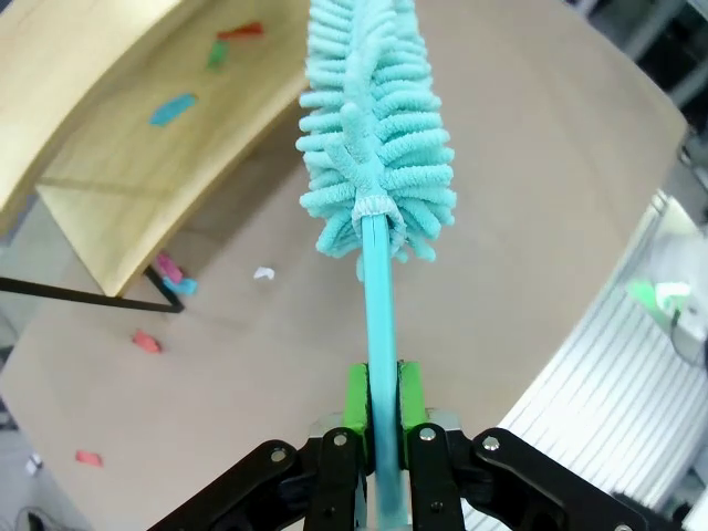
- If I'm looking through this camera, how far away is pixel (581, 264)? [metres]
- I'd estimate 0.486 m.
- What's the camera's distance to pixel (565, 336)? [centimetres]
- Roughly 47.3 cm.
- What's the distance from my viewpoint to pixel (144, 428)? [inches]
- Close to 18.5 in.
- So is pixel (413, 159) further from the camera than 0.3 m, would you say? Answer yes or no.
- no
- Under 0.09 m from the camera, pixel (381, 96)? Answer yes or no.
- no
